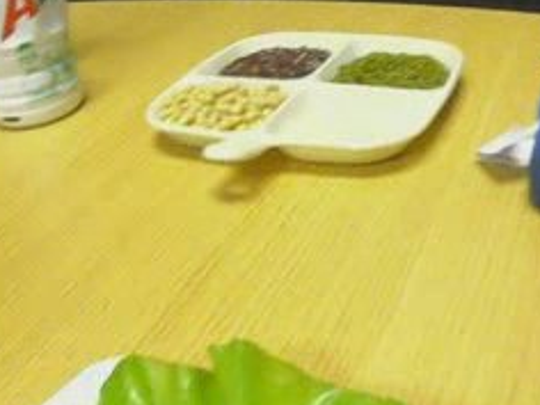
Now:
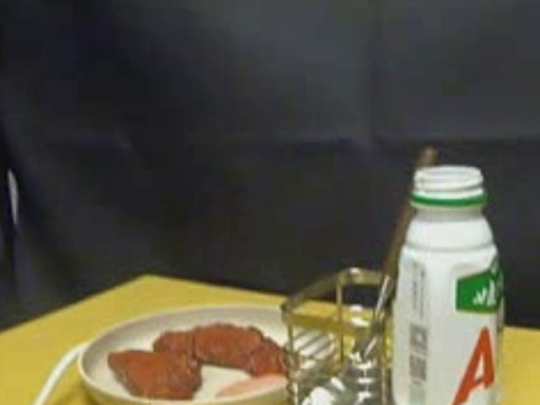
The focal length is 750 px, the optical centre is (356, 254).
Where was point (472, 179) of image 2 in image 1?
out of view
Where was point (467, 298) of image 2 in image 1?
out of view
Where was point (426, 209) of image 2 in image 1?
out of view
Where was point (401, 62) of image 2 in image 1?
out of view
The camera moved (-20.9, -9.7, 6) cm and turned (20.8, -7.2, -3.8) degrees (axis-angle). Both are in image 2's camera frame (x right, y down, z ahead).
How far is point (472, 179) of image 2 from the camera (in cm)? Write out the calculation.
In image 1: out of view, so can't triangulate
Depth: about 39.5 cm
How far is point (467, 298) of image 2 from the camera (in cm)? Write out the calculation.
In image 1: out of view, so can't triangulate
Depth: about 39.1 cm
